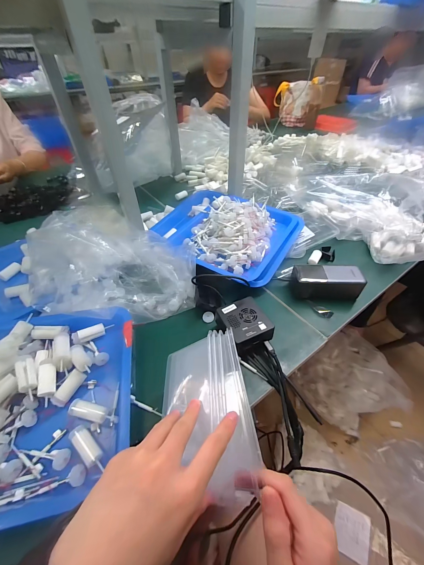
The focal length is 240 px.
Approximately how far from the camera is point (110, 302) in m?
0.43

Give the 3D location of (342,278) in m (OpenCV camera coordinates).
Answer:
(0.250, -0.008, 0.450)

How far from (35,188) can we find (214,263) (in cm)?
71.9

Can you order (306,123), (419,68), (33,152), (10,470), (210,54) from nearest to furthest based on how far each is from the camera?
(10,470) → (33,152) → (210,54) → (306,123) → (419,68)

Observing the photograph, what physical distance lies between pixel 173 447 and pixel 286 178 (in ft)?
2.95

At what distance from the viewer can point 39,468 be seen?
28.4 cm

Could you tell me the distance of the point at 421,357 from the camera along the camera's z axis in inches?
45.39

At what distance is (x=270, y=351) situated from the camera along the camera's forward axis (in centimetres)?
37.3

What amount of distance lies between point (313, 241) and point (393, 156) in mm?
755

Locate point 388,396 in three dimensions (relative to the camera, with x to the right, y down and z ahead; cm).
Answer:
(63.4, 41.0, 84.7)

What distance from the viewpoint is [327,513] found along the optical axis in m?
0.79

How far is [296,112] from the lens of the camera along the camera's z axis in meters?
1.38

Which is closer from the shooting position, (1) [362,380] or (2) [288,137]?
(1) [362,380]

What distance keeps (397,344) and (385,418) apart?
0.41 meters

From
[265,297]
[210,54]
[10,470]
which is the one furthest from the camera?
[210,54]

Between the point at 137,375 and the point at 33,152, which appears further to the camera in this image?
the point at 33,152

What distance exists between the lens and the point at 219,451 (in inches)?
7.48

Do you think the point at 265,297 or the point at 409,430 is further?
the point at 409,430

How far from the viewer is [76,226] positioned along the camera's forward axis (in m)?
0.47

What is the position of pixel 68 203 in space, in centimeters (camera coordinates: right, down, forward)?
(-48.5, -26.8, 79.8)

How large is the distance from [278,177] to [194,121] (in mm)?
521

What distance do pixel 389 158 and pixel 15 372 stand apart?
4.337 ft

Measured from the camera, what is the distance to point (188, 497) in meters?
0.15
